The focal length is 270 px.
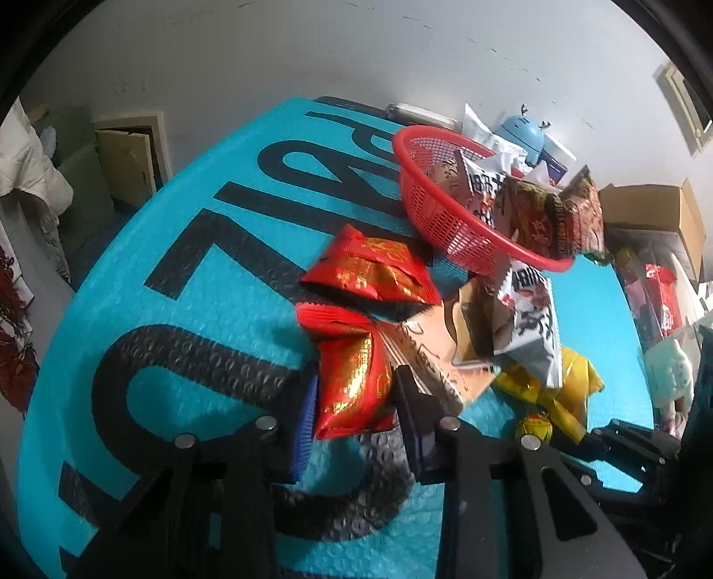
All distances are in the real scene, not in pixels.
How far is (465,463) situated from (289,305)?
0.388ft

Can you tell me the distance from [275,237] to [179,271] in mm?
66

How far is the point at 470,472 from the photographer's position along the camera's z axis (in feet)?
0.179

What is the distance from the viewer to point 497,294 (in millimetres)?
132

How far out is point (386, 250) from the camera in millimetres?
149

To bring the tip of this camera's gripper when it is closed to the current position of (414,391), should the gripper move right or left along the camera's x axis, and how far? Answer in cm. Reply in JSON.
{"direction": "right", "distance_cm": 2.2}

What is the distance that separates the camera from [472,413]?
13.7 centimetres

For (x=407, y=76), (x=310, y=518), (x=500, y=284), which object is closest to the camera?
(x=310, y=518)

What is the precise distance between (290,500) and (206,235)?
0.524 feet

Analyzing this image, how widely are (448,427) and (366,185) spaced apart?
0.213 metres

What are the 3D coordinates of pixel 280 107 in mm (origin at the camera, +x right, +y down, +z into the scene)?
(-101, -262, 293)

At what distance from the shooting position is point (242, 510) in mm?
44

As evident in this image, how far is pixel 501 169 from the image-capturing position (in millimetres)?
158

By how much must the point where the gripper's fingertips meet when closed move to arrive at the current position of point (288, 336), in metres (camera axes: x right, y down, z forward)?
(-0.035, -0.016, 0.008)

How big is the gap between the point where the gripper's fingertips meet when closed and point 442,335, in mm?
48

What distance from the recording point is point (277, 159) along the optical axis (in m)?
0.220

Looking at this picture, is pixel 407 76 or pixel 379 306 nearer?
pixel 379 306

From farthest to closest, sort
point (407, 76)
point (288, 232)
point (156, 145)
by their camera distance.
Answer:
1. point (156, 145)
2. point (407, 76)
3. point (288, 232)

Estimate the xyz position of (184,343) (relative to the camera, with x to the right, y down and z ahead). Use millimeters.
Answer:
(-87, 21, 119)

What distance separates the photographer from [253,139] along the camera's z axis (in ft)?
0.759

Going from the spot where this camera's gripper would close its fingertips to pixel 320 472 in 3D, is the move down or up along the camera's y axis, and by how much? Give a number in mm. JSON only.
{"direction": "down", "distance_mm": 43}

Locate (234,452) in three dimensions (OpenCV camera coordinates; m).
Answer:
(-0.034, 0.042, 0.062)

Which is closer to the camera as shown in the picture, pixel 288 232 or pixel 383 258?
pixel 383 258

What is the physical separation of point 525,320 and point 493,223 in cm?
9.9

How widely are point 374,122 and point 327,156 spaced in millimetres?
148

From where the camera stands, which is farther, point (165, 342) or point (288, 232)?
point (288, 232)

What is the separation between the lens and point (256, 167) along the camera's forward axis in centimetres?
20.6
